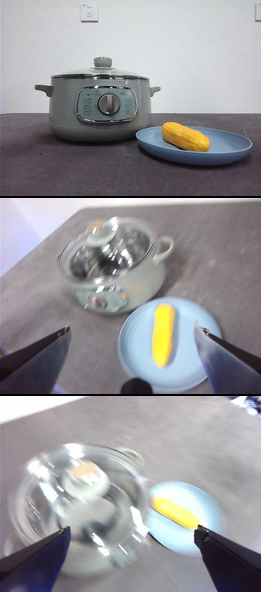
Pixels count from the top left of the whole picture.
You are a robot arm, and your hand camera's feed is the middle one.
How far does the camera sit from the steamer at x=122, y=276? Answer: 361 mm
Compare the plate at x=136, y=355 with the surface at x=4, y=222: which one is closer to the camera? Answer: The plate at x=136, y=355
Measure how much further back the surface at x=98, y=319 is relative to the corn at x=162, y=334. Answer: 120 mm
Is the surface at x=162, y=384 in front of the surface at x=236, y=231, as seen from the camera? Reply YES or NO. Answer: YES
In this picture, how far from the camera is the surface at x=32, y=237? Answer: 1383 mm
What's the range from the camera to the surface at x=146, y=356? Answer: 372 mm
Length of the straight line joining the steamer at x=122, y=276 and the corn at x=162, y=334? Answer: 137 mm
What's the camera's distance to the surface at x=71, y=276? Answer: 407 mm
